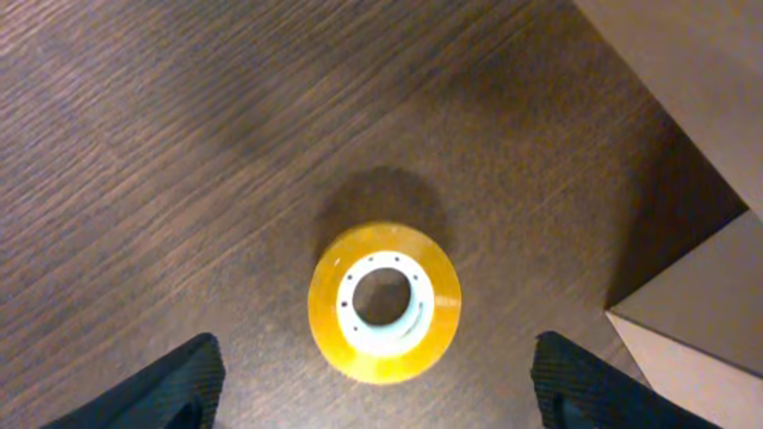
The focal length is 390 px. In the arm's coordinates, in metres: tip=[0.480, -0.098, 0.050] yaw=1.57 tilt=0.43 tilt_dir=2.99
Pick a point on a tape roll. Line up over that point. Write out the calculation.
Tape roll: pixel (385, 353)
Going straight down, the gripper lands at: (369, 294)
Gap right in the picture ≈ 0.006 m
Gap up in the picture ≈ -0.017 m
Picture right, in the arm's axes = (cos(yaw), sin(yaw)) = (cos(1.57), sin(1.57)) = (0.001, 1.000)
Picture up, in the arm's axes = (-sin(yaw), cos(yaw)) = (-1.000, 0.001)
Move = gap right × picture right + gap up × picture up = 0.006 × (0.001, 1.000) + (-0.017) × (-1.000, 0.001) = (0.017, 0.006) m
Goal = tip + move = (0.480, -0.098) + (0.017, 0.006) = (0.497, -0.092) m
Distance to move = √(0.017² + 0.006²) = 0.018 m
Lined up to begin with (within 0.02 m)? 0.018 < 0.02, so yes
